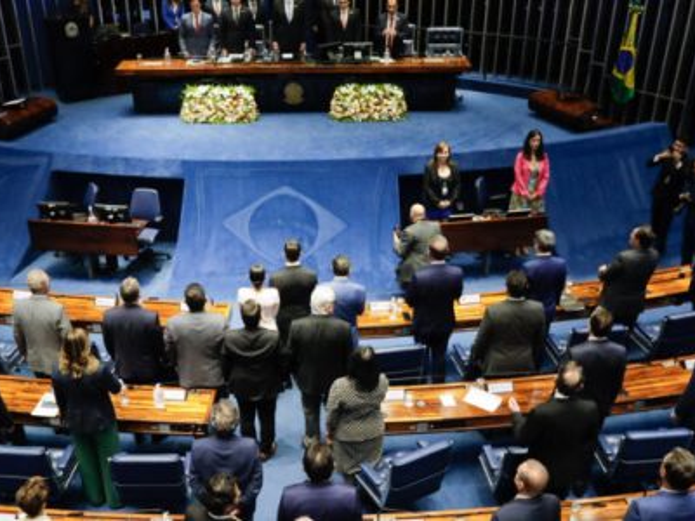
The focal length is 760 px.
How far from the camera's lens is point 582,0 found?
15015mm

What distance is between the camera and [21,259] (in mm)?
9816

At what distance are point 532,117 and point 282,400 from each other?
8744mm

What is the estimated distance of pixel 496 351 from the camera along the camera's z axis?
6131 millimetres

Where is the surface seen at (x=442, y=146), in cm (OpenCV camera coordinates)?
(113, -137, 925)

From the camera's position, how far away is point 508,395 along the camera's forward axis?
20.4ft

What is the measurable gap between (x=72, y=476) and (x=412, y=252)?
3.98 meters

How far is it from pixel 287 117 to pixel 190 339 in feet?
26.4

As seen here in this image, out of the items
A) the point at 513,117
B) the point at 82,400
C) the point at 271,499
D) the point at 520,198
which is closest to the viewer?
the point at 82,400

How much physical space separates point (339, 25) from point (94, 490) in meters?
10.1

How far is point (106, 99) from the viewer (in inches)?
583

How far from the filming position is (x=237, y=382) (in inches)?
226

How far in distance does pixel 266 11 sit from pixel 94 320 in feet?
32.6

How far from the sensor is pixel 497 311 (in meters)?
5.93

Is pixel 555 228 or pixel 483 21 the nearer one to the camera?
pixel 555 228

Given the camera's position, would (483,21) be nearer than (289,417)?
No

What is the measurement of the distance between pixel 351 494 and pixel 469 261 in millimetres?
6412

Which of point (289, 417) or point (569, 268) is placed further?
point (569, 268)

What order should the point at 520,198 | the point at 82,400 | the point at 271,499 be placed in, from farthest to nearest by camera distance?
the point at 520,198 > the point at 271,499 > the point at 82,400

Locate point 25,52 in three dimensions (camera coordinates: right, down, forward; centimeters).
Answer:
(-660, -426, 1526)

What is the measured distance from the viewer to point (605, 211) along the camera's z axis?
10.8 metres

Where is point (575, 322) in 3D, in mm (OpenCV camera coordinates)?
(2730, 740, 9342)

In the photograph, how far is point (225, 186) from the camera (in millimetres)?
10018
